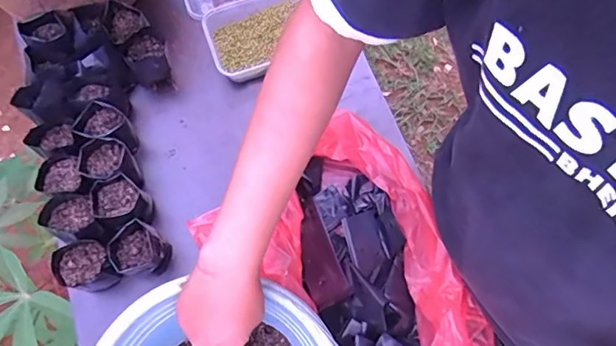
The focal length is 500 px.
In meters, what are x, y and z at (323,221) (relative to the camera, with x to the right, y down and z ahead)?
(0.021, 0.064, 0.673)

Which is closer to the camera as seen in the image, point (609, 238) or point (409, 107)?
point (609, 238)

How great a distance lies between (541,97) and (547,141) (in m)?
0.03

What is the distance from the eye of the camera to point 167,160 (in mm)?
719

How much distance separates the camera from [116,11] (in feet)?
2.40

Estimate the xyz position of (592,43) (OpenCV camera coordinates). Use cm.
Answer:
(13.8, -6.3, 24.4)

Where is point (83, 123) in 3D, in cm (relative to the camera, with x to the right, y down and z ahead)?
(-30.0, -6.7, 67.4)

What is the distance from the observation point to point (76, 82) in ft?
2.29

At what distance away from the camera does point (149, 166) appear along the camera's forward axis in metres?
0.72

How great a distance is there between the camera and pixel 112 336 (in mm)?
483

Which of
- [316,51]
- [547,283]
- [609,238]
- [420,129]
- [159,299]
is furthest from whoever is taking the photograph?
[420,129]

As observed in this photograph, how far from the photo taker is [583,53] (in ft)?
0.82

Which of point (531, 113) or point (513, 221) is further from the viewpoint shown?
point (513, 221)

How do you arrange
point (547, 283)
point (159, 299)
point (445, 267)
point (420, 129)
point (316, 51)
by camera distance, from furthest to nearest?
point (420, 129), point (445, 267), point (159, 299), point (316, 51), point (547, 283)

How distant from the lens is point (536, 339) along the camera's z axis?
0.48m

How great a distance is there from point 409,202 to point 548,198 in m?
0.31

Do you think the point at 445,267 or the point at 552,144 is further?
the point at 445,267

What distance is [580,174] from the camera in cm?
29.4

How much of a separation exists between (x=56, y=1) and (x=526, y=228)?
67.2 centimetres

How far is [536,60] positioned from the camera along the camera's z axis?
0.910 ft

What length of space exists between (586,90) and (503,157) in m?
0.10

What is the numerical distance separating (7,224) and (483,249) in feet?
2.71

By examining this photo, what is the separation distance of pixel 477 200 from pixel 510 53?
0.529 ft
